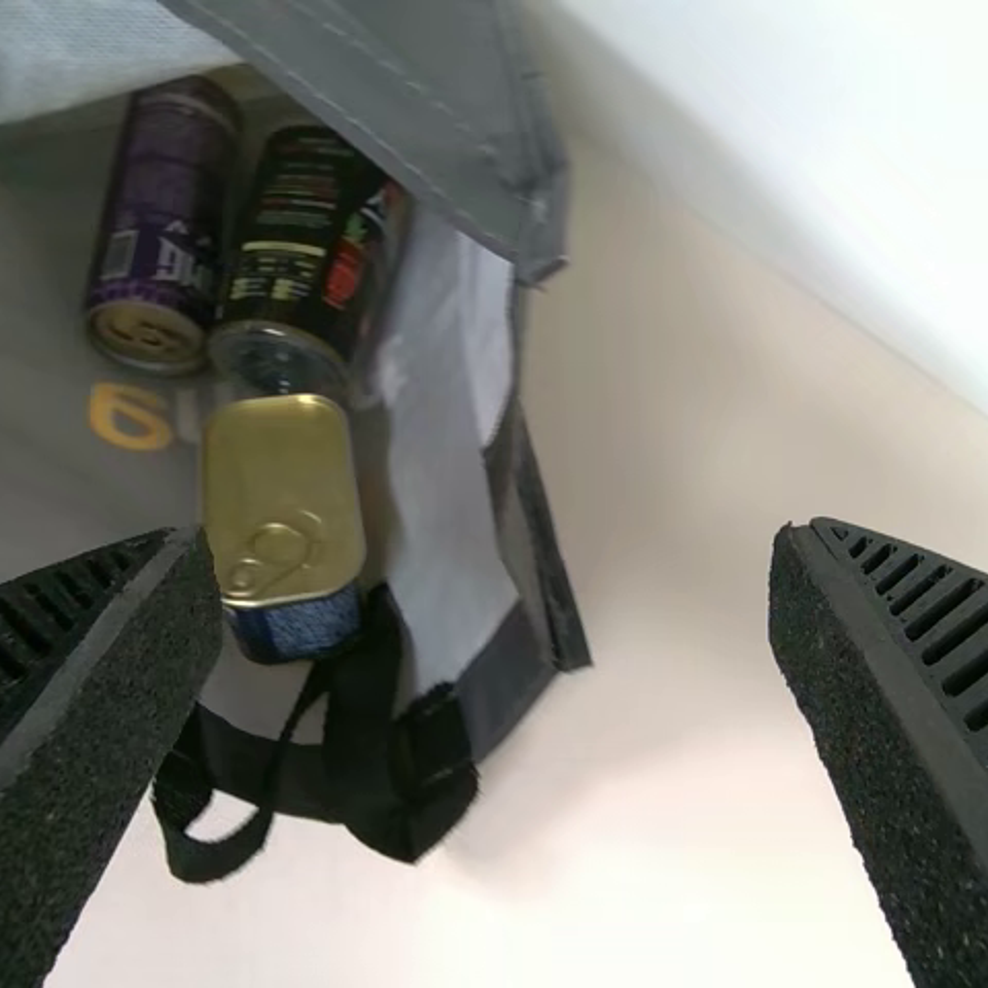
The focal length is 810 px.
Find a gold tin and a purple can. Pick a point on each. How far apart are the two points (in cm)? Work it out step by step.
Gold tin: at (278, 484), depth ≈ 29.1 cm
Purple can: at (163, 229), depth ≈ 34.0 cm
Difference in the image plane ≈ 12.7 cm
Depth difference = 34.0 - 29.1 = 4.9 cm
Total distance = √(difference in the image plane² + depth difference²) = √(12.7² + 4.9²) = 13.6 cm
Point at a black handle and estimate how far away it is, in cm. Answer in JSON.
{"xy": [369, 764], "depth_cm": 27.0}
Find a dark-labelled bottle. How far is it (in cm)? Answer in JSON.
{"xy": [315, 235], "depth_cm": 34.0}
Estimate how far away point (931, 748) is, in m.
0.071
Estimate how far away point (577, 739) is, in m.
0.316
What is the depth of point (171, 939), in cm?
28.1
